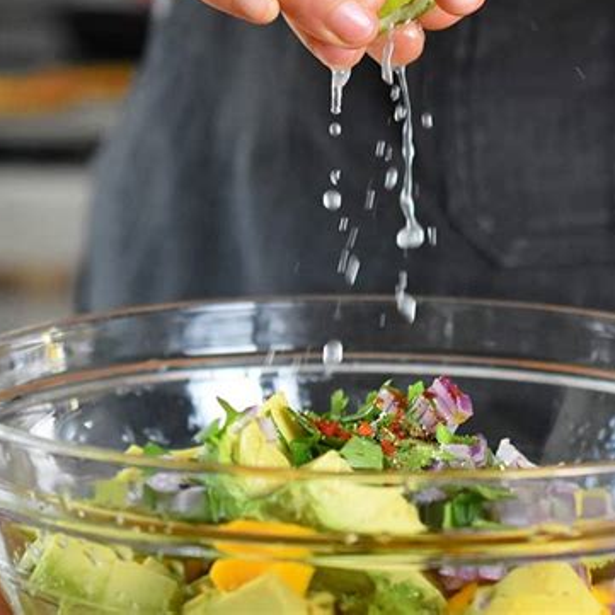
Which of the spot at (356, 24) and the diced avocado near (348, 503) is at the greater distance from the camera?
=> the spot at (356, 24)
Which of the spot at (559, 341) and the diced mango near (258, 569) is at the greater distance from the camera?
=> the spot at (559, 341)
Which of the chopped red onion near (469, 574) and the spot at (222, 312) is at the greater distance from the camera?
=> the spot at (222, 312)
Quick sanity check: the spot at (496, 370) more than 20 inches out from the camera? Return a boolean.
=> true
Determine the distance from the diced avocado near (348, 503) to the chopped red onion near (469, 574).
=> about 1.7 inches
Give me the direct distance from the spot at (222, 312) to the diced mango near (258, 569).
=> about 7.4 inches
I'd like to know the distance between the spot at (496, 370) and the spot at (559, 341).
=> about 0.9 inches
